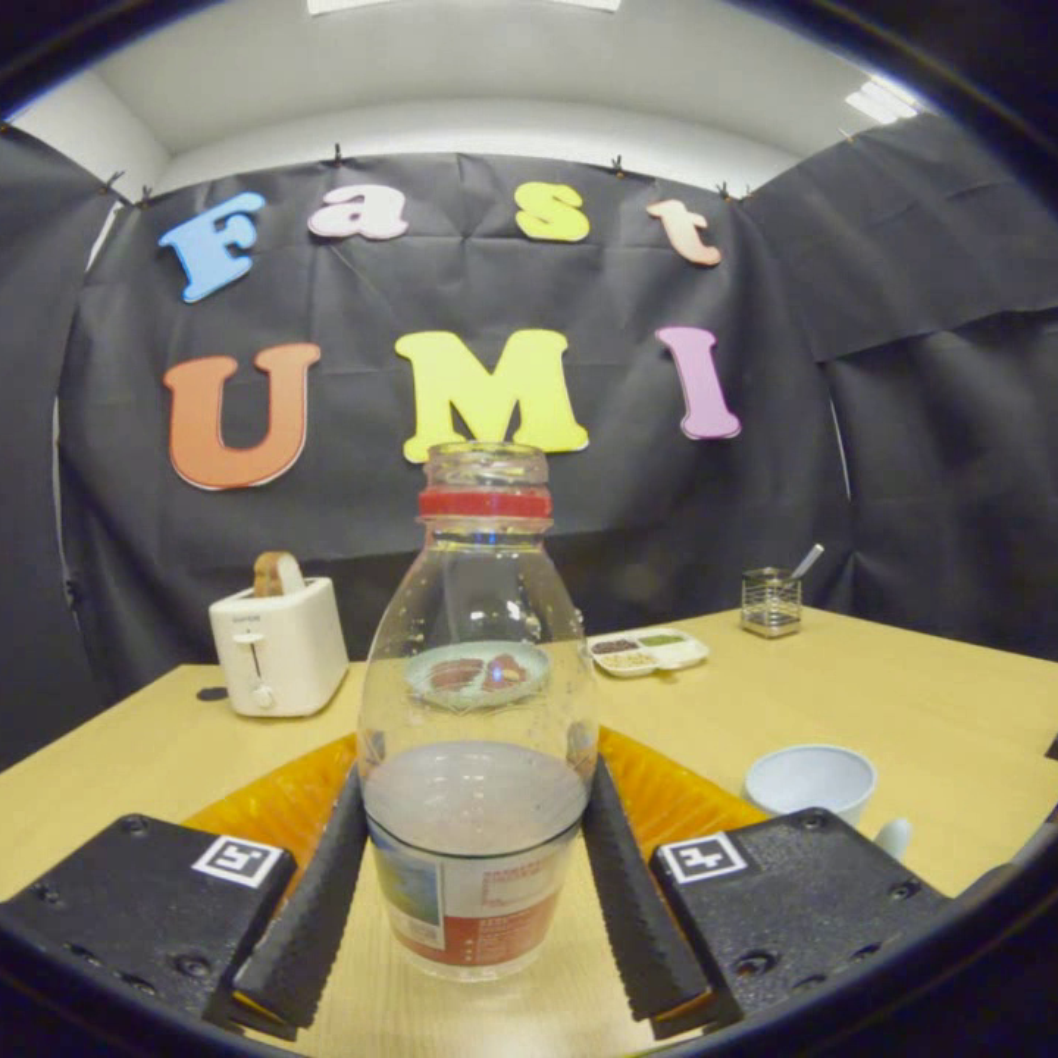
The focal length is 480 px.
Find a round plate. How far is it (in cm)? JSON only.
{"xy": [469, 673], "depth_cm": 9.4}
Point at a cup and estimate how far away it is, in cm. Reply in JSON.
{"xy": [808, 776], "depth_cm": 17.8}
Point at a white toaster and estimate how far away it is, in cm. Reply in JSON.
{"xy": [279, 629], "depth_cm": 48.7}
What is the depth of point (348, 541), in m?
0.779
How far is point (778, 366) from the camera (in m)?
0.936
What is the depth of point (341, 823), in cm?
9.1
